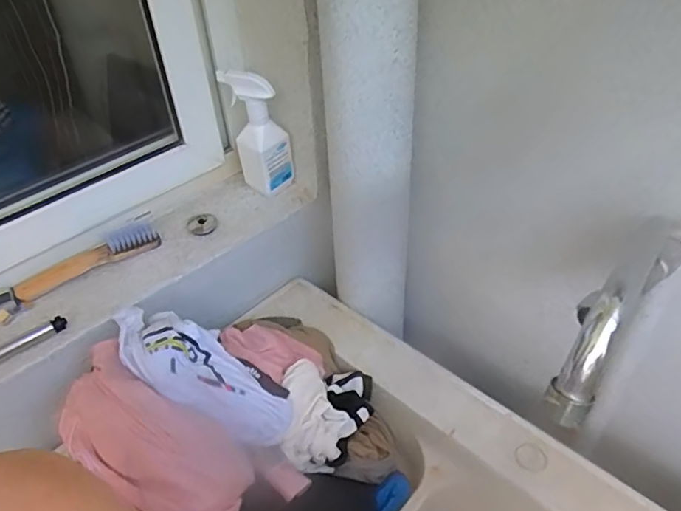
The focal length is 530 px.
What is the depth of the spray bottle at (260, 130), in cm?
79.5
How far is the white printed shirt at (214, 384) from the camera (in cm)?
61.4
